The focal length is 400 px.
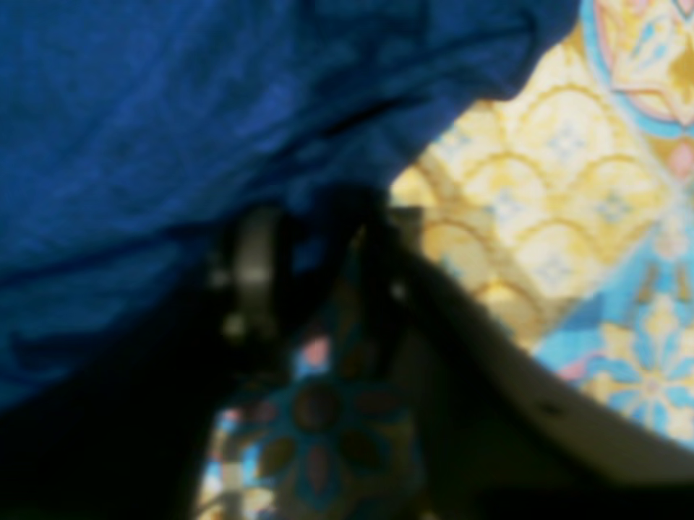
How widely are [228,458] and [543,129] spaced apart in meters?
0.129

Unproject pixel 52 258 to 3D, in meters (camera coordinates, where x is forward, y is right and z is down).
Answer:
(0.086, -0.068, 0.000)

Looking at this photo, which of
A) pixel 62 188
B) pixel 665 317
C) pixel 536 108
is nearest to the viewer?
pixel 62 188

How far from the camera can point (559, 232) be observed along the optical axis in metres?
0.128

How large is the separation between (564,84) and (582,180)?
0.029m

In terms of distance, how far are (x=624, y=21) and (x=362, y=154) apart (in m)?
0.091

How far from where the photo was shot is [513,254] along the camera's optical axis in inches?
4.97

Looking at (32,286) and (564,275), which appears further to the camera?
(564,275)

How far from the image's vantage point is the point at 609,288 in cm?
13.6

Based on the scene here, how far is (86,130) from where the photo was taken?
0.085m

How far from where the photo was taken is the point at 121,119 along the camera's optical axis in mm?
85

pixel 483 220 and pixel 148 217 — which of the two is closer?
pixel 148 217

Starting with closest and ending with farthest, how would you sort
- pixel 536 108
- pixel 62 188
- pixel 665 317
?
pixel 62 188
pixel 536 108
pixel 665 317

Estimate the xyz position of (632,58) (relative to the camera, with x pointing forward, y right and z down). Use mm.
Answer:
(124, 85, -60)

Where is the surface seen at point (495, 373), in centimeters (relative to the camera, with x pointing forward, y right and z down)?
(6.4, 2.3, 1.8)

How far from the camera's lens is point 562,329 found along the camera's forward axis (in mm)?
135

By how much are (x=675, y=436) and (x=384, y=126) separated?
162 millimetres

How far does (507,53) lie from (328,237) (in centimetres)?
6.5

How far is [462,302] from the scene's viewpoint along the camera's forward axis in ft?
0.264

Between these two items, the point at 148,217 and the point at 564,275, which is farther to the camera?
the point at 564,275

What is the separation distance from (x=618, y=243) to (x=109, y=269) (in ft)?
0.492

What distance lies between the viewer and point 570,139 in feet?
0.405

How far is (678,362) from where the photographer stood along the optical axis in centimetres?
15.0
